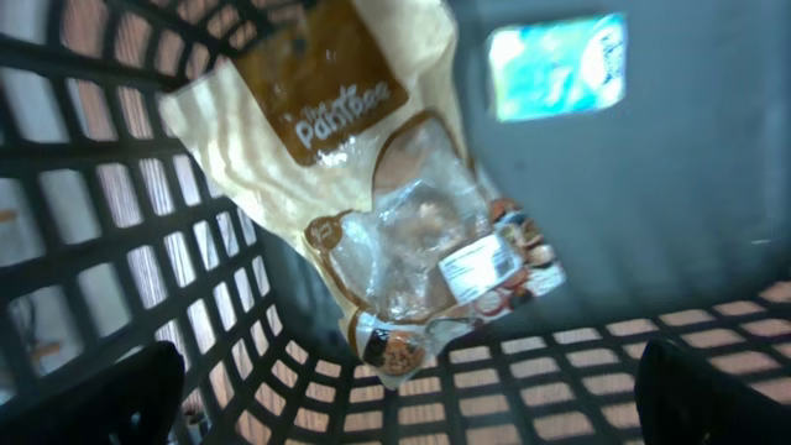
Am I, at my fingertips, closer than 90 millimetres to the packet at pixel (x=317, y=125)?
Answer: No.
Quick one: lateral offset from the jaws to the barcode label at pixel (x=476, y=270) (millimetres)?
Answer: 51 millimetres right.
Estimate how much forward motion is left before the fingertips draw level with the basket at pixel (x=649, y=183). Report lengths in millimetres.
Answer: 185 millimetres.
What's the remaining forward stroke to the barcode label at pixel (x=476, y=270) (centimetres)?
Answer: 14.7 centimetres.
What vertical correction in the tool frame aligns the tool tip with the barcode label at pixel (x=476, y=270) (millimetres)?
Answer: 67 millimetres down.
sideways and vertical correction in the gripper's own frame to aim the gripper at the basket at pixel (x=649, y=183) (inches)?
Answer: 6.7 inches right and 0.9 inches down.
